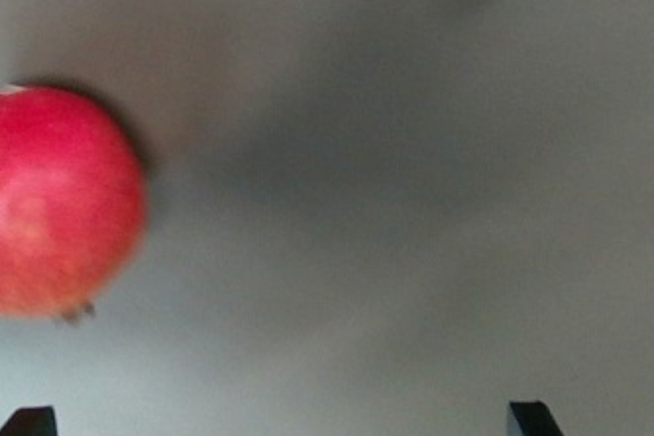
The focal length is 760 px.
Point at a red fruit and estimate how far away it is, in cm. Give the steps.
Position in the image: (26, 203)
Opposite edges: (22, 315), (29, 87)
Apparent size = sqrt((29 - 22)^2 + (315 - 87)^2) = 228 px
True size: about 7.7 cm
Distance = focal length * true size / apparent size = 760 * 7.7 / 228 = 25.7 cm
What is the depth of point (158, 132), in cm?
26.7
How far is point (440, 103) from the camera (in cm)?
23.5
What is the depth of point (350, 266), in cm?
28.4
